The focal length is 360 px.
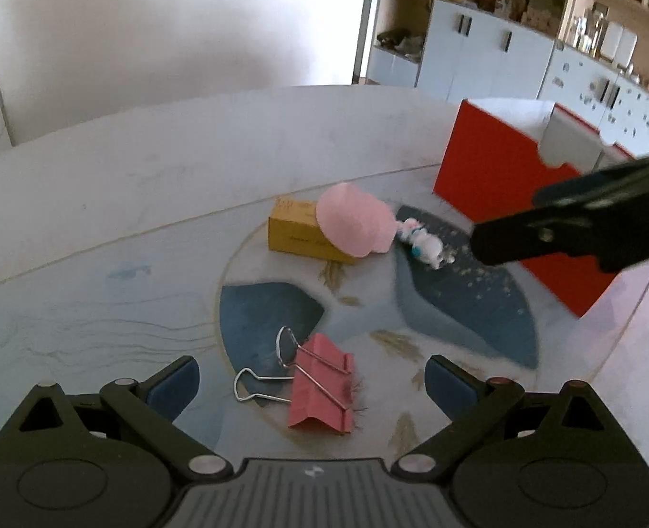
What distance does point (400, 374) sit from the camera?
0.688ft

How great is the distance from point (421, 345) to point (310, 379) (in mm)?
84

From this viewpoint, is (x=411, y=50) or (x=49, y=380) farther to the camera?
(x=411, y=50)

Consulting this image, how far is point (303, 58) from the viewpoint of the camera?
1.065 m

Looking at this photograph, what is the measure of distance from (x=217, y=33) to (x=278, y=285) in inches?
39.66

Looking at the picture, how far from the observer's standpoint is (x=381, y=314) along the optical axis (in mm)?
240

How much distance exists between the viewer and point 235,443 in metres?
0.169

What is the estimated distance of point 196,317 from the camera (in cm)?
22.0

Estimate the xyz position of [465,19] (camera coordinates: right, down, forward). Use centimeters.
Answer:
(93.7, -159.0, 179.5)

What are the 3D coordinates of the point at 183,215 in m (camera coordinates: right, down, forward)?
(-0.120, -0.042, 0.286)

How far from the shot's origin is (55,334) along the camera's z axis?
192 mm

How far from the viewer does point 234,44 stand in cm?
93.5

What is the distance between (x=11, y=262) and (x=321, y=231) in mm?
275

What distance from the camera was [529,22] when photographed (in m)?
1.538

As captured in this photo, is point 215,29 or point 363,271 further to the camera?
point 215,29

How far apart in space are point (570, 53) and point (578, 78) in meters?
0.148

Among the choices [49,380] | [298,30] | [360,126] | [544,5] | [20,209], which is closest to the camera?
[49,380]

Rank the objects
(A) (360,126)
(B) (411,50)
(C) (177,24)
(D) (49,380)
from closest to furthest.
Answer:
(D) (49,380) → (A) (360,126) → (C) (177,24) → (B) (411,50)

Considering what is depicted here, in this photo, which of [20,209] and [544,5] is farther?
[544,5]

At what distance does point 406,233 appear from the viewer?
0.945ft

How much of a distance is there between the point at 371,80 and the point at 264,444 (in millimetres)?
3141

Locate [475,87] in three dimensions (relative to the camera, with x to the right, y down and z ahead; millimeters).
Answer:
(984, -1136, 1957)

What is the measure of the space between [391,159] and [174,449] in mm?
387
